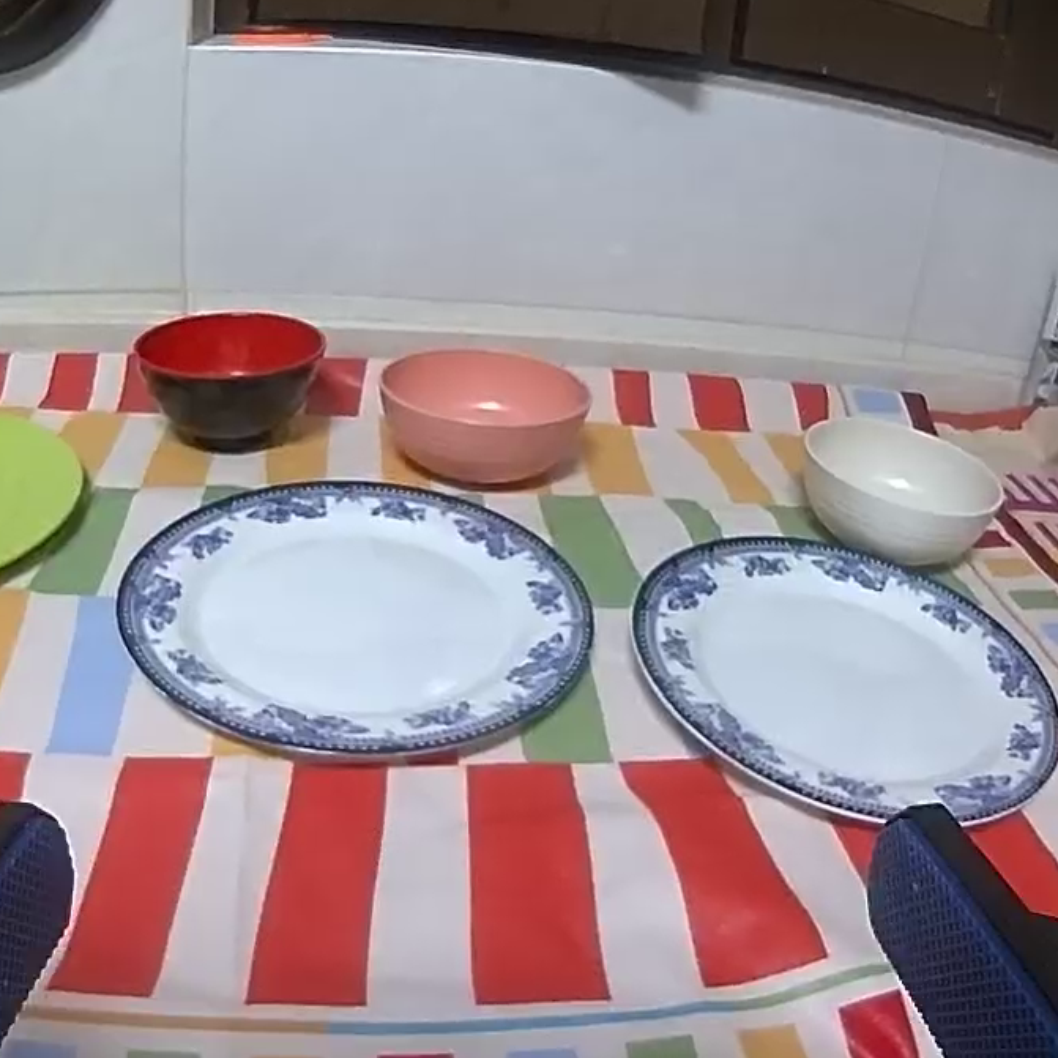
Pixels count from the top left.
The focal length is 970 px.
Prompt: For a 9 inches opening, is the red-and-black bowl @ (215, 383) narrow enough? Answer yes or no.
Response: yes

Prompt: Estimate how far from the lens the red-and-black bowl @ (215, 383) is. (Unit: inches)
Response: 19.9 inches

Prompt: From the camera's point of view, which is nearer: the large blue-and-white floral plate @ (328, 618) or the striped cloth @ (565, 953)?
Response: the striped cloth

